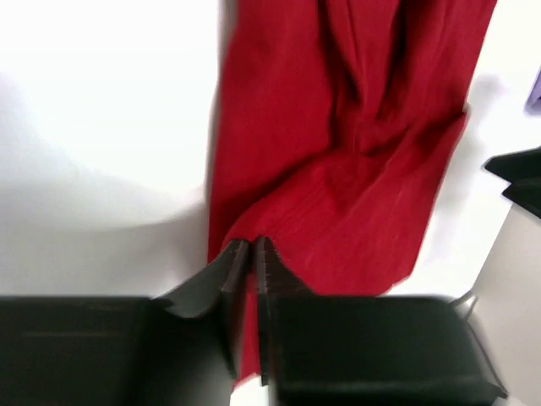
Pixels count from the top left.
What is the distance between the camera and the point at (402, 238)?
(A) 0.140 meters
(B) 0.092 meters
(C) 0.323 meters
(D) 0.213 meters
(C)
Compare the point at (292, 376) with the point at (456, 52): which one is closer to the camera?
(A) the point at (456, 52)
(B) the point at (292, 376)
(B)
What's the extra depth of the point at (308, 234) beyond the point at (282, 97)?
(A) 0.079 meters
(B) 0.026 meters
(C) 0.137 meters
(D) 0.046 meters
(D)
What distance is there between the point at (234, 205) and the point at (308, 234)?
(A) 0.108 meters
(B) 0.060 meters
(B)
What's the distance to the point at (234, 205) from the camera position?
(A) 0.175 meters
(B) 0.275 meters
(A)
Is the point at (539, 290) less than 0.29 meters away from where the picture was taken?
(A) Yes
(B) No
(B)
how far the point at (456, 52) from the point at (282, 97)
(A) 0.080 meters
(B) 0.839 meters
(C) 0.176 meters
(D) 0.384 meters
(C)
